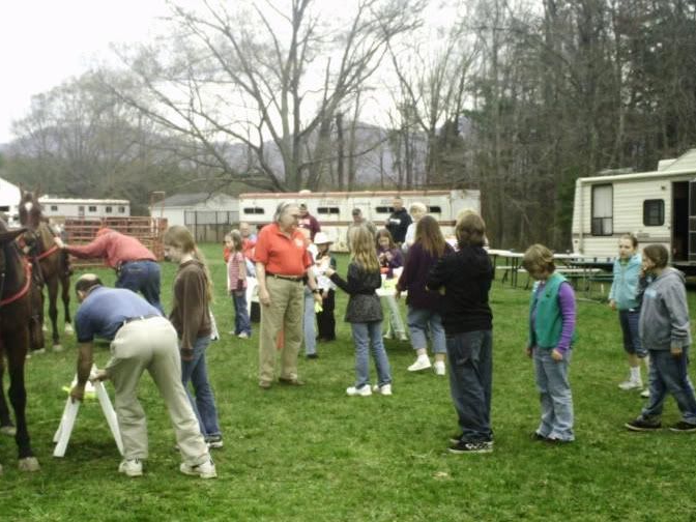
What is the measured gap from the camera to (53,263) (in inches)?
428

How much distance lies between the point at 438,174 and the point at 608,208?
17.2m

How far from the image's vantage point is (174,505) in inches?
190

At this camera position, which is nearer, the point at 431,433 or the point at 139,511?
the point at 139,511

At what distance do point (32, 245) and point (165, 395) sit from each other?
210 inches

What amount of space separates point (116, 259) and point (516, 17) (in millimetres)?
26575

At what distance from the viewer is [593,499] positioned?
5.15 m

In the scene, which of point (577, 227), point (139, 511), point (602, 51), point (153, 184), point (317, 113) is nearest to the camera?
point (139, 511)

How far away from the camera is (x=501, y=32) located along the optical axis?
1271 inches

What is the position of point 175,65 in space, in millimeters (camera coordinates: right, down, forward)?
(-7972, -9036, 35997)

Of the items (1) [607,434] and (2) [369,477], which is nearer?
(2) [369,477]

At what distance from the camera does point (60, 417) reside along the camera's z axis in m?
6.95

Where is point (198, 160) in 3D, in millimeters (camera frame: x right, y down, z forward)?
(-7217, -4874, 37633)

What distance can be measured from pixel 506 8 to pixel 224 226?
84.1 ft

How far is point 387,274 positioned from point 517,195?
66.2ft

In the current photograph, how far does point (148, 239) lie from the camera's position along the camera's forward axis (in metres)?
26.6

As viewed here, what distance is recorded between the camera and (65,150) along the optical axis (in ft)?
225

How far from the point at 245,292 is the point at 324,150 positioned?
29363 mm

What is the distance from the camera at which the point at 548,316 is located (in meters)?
6.37

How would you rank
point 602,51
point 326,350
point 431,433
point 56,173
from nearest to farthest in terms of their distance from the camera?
point 431,433
point 326,350
point 602,51
point 56,173

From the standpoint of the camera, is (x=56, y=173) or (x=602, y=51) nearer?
(x=602, y=51)

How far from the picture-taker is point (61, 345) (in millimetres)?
10765

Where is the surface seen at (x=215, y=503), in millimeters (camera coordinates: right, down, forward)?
(-827, 1522, 4895)
